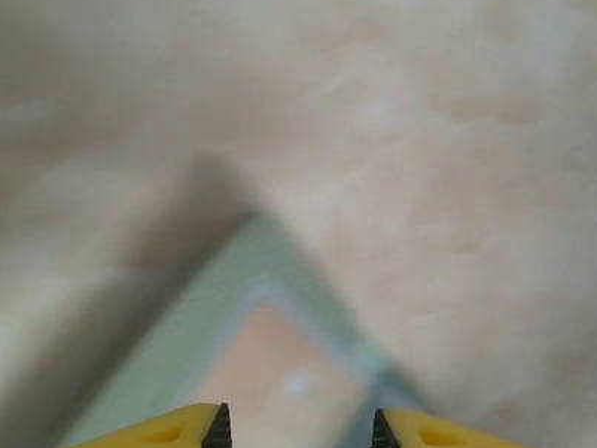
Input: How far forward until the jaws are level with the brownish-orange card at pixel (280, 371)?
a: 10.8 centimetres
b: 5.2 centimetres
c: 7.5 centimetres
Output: b
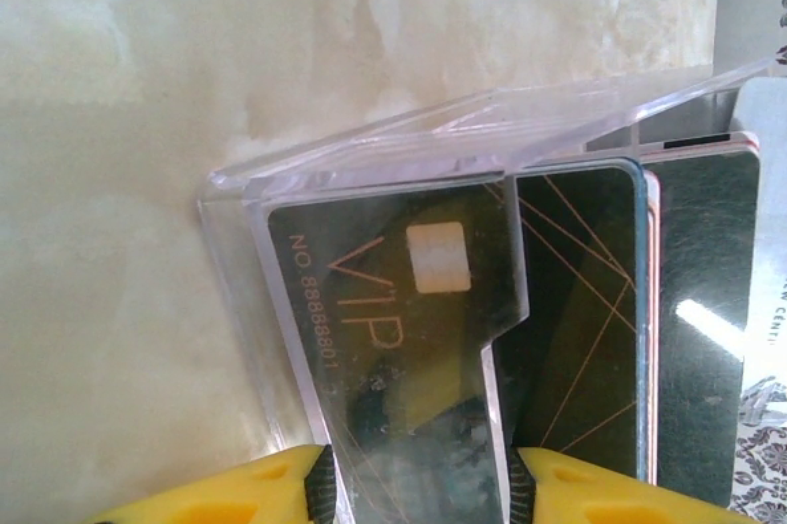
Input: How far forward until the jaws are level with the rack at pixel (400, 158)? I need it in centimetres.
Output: 1.0 centimetres
